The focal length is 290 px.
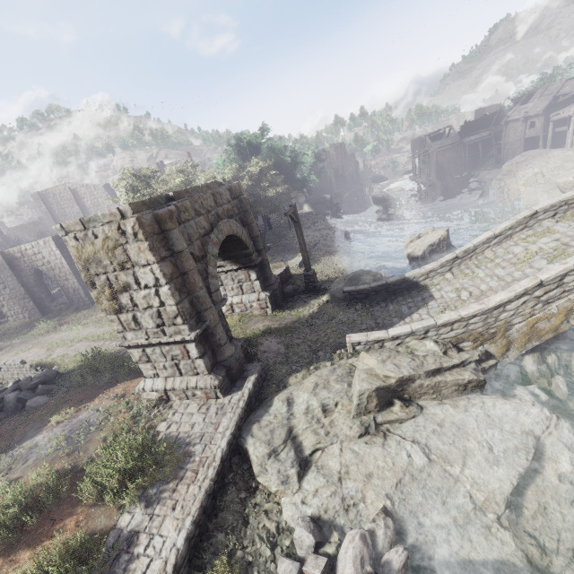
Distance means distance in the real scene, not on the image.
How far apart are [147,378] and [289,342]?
5222 millimetres

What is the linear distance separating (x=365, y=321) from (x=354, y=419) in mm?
4543

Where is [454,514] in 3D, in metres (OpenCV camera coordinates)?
(3.49, 4.75, 6.00)

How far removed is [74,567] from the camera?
17.5ft

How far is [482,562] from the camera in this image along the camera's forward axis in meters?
5.36

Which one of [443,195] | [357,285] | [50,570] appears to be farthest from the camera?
[443,195]

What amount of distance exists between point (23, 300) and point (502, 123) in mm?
63013

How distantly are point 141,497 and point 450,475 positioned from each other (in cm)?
706

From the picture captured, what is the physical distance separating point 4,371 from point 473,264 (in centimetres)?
2230

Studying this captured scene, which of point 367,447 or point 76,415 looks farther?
point 76,415

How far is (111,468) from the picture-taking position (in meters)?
6.88

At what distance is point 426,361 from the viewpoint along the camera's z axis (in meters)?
8.42

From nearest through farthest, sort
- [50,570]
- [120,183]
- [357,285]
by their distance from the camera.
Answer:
[50,570] → [357,285] → [120,183]

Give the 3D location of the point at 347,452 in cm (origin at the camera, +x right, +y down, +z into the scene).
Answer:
(148, 405, 702)

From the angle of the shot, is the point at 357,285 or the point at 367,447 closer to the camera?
the point at 367,447

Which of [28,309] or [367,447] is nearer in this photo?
[367,447]

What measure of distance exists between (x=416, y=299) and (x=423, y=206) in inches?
1412

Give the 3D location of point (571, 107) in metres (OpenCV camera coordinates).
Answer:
(33.64, -21.24, 33.91)

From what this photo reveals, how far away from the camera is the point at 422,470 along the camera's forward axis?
6578 mm

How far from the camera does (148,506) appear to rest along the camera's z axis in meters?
6.34

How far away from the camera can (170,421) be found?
856cm

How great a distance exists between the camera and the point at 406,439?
7.15 metres

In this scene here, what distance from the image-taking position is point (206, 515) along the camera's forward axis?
6074 mm
